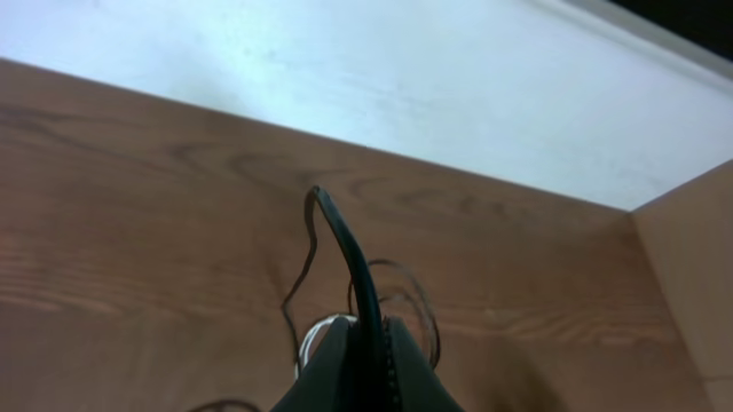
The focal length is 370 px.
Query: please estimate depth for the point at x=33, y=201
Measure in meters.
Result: Approx. 0.471 meters.
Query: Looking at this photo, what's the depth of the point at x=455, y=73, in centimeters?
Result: Approx. 58.8 centimeters.
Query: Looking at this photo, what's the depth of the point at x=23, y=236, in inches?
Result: Approx. 17.7 inches.
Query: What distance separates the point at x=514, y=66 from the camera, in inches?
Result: Approx. 22.9 inches.
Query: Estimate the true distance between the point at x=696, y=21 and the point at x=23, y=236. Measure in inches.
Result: Approx. 38.0 inches.
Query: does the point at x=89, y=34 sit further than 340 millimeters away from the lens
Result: Yep.
